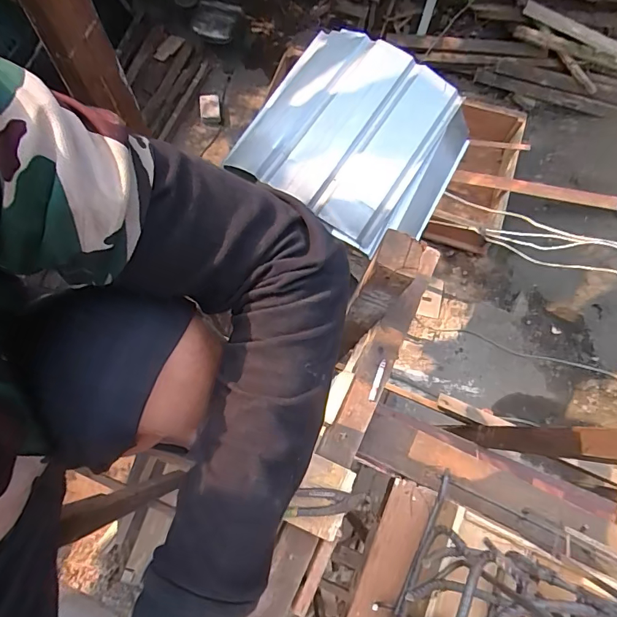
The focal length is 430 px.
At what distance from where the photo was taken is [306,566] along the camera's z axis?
0.61m

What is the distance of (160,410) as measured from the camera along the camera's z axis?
25.5 centimetres

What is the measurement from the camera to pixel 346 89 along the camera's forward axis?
2.13 metres

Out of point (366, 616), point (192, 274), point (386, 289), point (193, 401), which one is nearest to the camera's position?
point (192, 274)

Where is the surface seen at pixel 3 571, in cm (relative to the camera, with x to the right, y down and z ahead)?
(-29.9, 25.8, 42.1)

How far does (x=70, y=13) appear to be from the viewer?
44.9 cm

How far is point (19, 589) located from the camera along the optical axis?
41.8 cm

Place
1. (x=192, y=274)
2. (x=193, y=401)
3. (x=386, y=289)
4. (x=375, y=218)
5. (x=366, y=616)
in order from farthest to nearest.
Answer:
(x=375, y=218) → (x=366, y=616) → (x=386, y=289) → (x=193, y=401) → (x=192, y=274)

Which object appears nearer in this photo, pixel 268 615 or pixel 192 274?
pixel 192 274

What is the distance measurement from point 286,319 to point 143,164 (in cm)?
11.3

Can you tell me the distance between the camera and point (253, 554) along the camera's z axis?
0.22 metres

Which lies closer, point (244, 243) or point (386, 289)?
point (244, 243)

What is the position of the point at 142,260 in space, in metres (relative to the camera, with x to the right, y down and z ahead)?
(-0.087, -0.025, 0.225)

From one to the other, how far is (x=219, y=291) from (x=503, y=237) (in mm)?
2367

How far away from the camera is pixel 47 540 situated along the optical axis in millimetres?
448

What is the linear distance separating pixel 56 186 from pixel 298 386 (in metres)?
0.16

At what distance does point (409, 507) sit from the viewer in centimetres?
71.7

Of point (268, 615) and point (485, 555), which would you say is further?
point (268, 615)

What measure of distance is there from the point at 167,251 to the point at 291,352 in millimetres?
88

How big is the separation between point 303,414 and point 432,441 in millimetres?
579

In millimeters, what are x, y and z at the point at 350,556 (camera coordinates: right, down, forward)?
(147, 866, 1496)

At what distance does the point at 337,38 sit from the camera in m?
2.07

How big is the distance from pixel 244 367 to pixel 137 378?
2.46 inches
